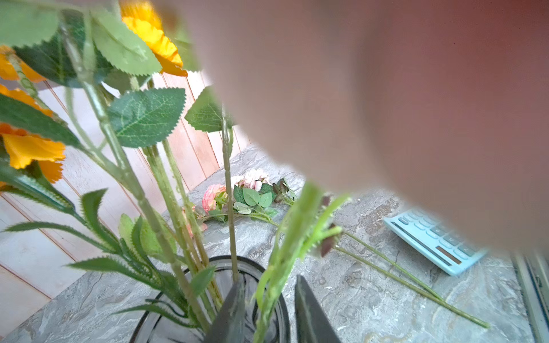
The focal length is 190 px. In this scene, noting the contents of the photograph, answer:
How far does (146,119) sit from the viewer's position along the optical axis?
0.348 feet

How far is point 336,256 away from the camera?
0.360 m

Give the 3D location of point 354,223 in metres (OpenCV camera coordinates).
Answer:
(0.180, 0.097, 0.407)

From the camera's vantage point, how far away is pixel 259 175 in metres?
0.488

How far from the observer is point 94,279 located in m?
0.408

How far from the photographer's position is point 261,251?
39.1 cm

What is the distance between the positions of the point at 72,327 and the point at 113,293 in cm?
6.7

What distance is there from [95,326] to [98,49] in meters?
0.449

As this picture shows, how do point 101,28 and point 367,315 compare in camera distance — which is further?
point 367,315

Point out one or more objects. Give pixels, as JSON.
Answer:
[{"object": "pale green stem", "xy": [276, 267]}]

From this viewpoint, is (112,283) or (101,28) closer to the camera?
(101,28)

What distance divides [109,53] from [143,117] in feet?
0.096

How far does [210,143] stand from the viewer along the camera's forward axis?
24.53 inches

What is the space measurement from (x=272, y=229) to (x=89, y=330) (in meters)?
0.360

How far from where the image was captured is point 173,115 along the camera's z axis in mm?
113

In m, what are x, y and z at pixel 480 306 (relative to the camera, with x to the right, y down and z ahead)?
(0.299, 0.173, 0.270)

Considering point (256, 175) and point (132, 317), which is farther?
point (256, 175)

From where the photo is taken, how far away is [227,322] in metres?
0.065
